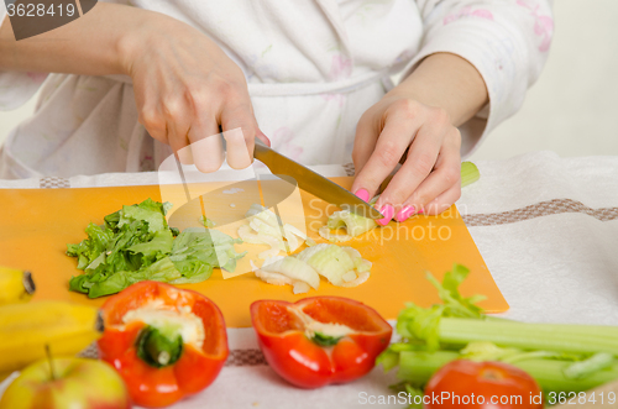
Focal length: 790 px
What is the maximum extent of the green lettuce leaf?
[a] 12 cm
[b] 21 cm

[a]

